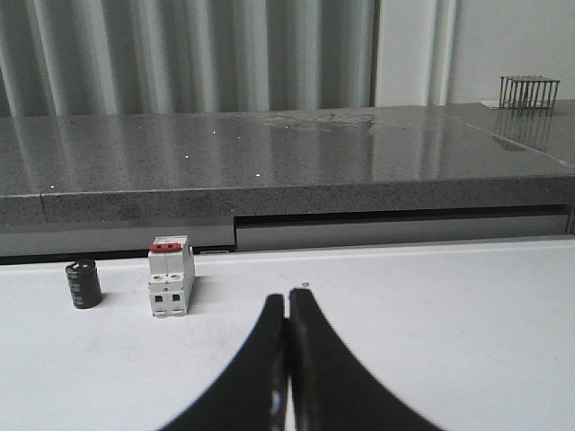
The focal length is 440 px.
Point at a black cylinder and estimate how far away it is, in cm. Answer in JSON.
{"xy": [83, 280], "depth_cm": 46.7}
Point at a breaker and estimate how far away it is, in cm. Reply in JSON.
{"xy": [171, 259], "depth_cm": 45.7}
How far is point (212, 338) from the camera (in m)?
0.43
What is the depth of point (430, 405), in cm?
35.0
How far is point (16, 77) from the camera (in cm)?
107.3
